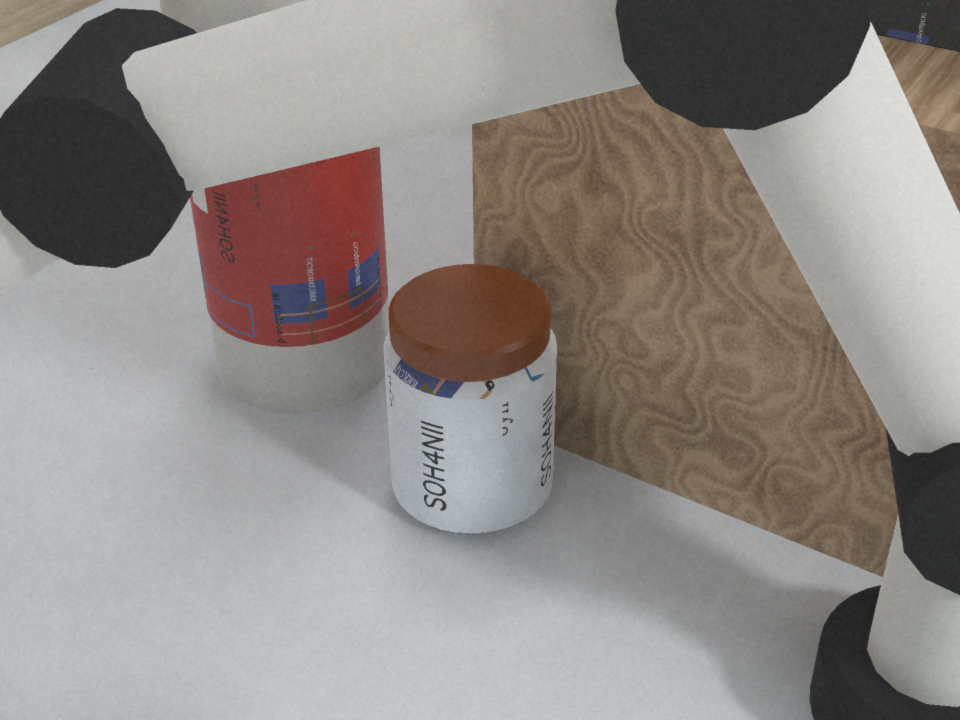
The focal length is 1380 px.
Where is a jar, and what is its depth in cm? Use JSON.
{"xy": [471, 397], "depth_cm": 54.4}
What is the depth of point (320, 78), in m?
0.386
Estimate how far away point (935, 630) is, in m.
0.458
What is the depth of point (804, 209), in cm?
37.2
